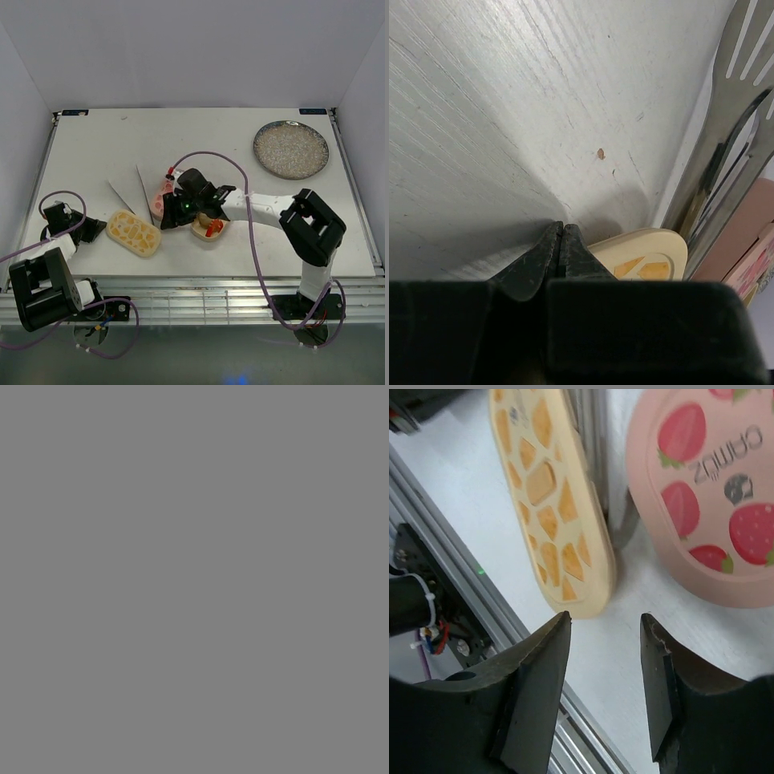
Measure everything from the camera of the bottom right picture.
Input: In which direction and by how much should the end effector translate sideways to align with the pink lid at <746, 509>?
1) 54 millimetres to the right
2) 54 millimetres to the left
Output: 1) 54 millimetres to the right
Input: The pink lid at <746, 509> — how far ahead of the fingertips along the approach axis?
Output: 14 millimetres
